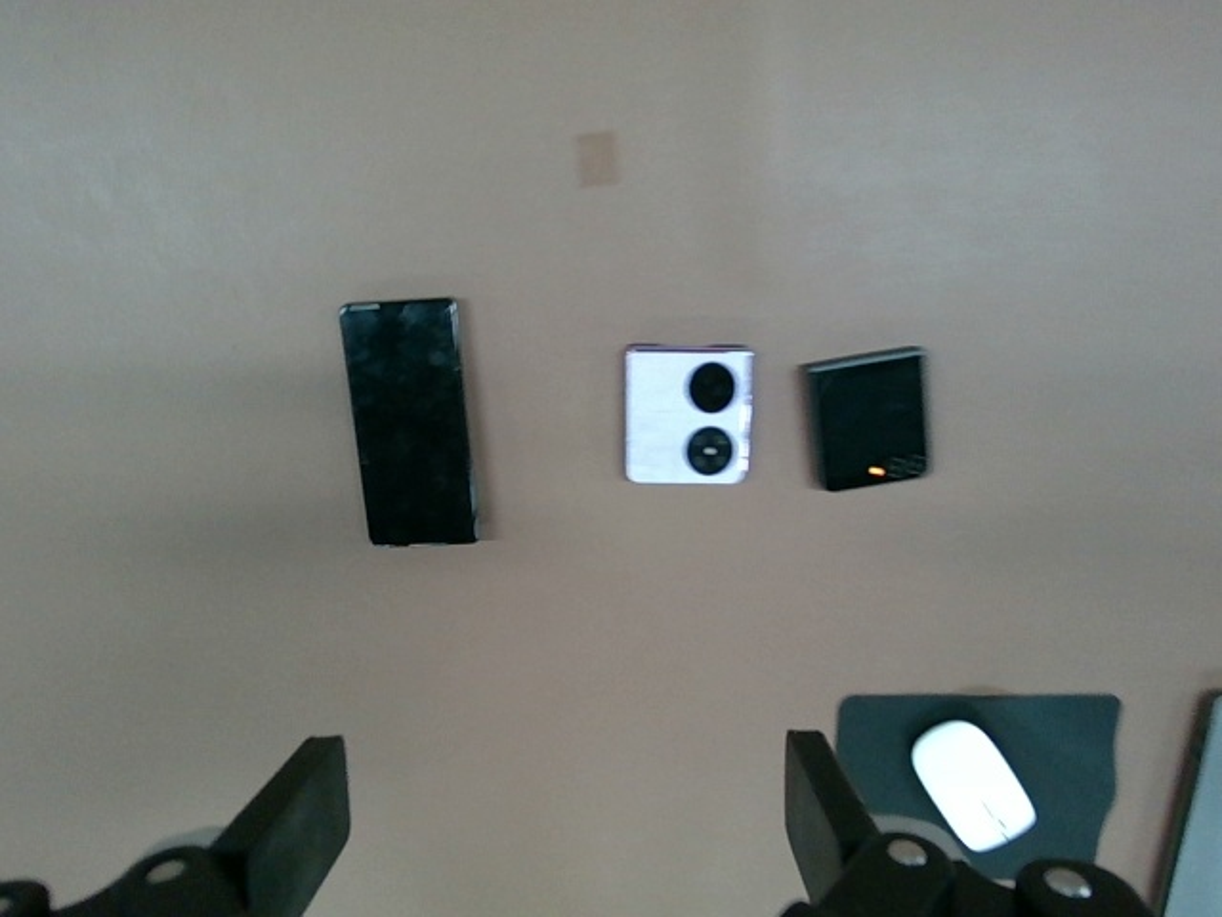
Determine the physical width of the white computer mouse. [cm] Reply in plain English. Looks like 6 cm.
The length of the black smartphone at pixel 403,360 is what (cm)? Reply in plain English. close to 15 cm
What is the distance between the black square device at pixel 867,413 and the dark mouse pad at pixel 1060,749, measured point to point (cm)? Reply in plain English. Around 30 cm, point to point.
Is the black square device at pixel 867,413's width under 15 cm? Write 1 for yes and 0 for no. 1
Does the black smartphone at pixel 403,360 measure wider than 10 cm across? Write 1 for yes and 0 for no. 0
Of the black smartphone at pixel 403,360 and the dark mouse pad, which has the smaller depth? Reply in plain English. Closer: the black smartphone
